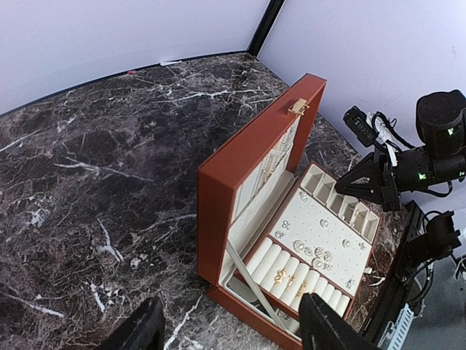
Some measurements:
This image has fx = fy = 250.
A helper must lay a rope straight from the camera to one object. Which requires the longest rope, the lid at pixel <250, 169> or the jewelry at pixel <282, 273>? the jewelry
With +z pointing forward from the camera, does the jewelry at pixel <282, 273> have the greater z coordinate compared with the lid at pixel <250, 169>? yes
